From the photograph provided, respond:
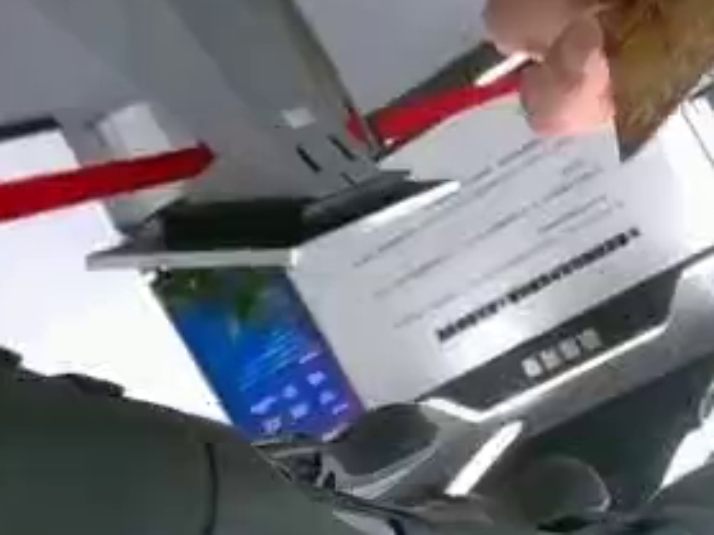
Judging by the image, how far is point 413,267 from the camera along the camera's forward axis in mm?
7109

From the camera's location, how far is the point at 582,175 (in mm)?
6828

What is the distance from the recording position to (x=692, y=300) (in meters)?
6.725

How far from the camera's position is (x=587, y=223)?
22.448ft

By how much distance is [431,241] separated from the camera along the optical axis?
23.192 ft

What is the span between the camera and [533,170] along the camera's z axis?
689.2 centimetres

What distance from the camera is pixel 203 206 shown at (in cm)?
165.7

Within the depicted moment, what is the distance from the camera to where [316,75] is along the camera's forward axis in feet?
5.164

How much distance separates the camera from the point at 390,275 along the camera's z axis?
714.7 centimetres
